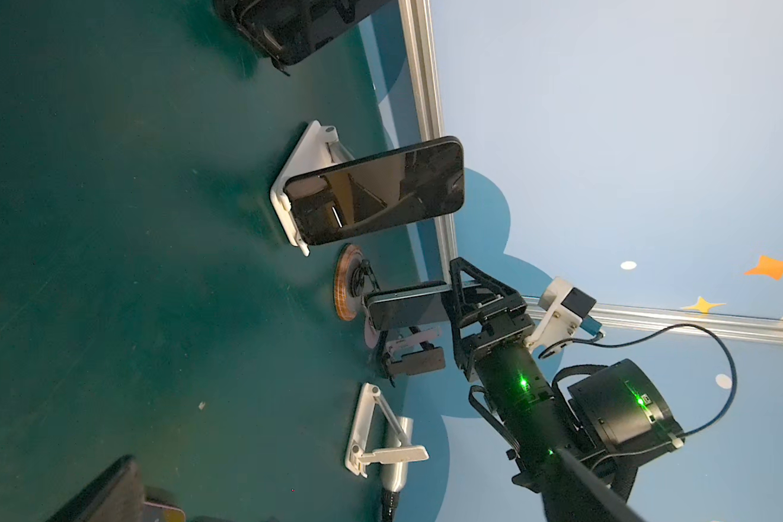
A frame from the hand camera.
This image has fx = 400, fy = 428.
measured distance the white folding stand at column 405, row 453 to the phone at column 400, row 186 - 365 millimetres
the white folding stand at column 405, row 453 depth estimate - 520 millimetres
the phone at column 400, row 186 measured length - 140 millimetres
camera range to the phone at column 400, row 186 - 312 millimetres
